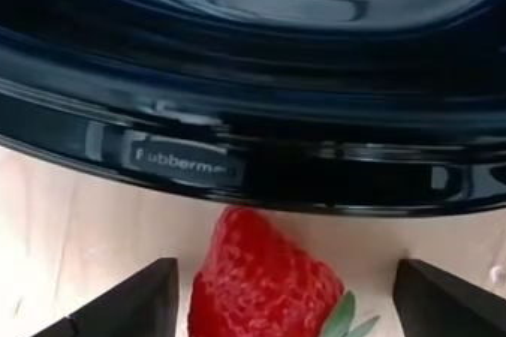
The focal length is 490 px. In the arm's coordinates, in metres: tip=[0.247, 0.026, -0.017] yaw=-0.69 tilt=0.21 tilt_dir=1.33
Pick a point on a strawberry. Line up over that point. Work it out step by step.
Strawberry: pixel (256, 295)
Going straight down, the gripper lands at: (278, 283)
Gap right in the image ~ -0.005 m
Gap up in the image ~ 0.004 m
Image right, in the arm's axes = (cos(yaw), sin(yaw)) = (cos(-0.69), sin(-0.69)) = (0.771, -0.637)
Image up, in the arm's axes = (-sin(yaw), cos(yaw)) = (0.637, 0.771)
Move = gap right * image right + gap up * image up = -0.005 * (0.771, -0.637) + 0.004 * (0.637, 0.771) = (-0.001, 0.006) m
New position = tip + move = (0.247, 0.026) + (-0.001, 0.006) = (0.246, 0.032) m
Length of the move = sqrt((-0.001)**2 + 0.006**2) = 0.006 m
Lined up before moving (within 0.02 m)? 0.006 < 0.02, so yes
